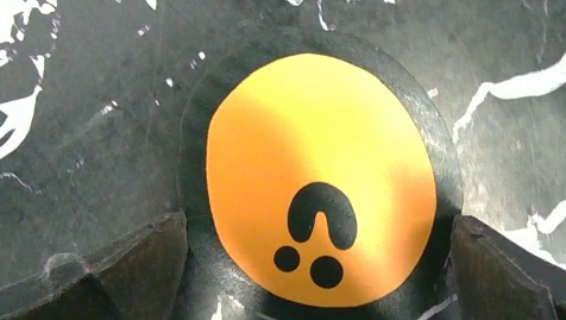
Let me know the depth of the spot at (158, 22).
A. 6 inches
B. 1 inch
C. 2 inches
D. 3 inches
A

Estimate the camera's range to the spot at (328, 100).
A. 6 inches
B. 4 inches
A

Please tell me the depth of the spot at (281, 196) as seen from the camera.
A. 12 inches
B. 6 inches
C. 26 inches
B

